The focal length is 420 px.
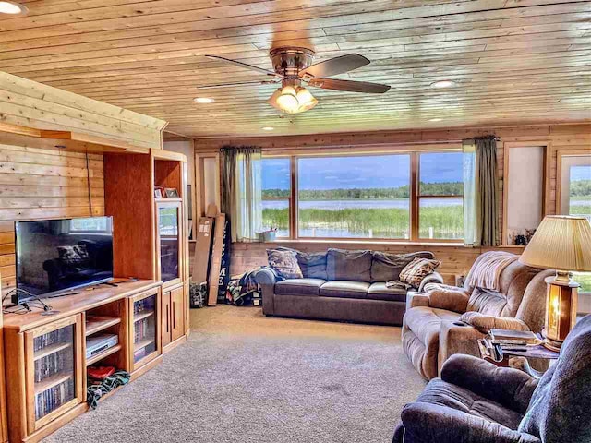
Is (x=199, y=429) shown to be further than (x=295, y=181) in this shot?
No

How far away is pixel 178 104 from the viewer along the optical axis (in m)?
4.19

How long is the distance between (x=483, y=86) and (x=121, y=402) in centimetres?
391

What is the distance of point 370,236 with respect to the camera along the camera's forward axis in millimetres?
6312

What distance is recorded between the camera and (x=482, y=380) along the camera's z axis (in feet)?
7.35

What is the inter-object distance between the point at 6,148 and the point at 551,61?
400 cm

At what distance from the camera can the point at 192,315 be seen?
18.6 ft

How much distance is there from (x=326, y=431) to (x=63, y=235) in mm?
2424

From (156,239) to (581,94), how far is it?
4.26m

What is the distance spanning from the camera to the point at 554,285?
251 centimetres

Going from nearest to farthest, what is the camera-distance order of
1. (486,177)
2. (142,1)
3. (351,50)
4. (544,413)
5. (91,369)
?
(544,413) < (142,1) < (351,50) < (91,369) < (486,177)

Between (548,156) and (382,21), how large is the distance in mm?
4380

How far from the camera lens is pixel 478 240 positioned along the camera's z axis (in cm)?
567

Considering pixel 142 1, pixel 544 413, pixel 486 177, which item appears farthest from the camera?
pixel 486 177

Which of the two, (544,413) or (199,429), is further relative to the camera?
(199,429)

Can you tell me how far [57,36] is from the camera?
2.45 meters

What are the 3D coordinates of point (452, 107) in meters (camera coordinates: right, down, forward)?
(1.66, -1.21, 4.42)

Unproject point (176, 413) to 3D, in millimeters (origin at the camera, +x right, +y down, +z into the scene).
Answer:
(-854, 1378, 3002)

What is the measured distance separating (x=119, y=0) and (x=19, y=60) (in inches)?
51.8

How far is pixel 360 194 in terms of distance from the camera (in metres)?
6.36

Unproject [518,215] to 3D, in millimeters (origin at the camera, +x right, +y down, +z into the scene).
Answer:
(3064, -82, 5734)

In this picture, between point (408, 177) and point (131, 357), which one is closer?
point (131, 357)

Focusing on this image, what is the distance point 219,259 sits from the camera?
20.8ft
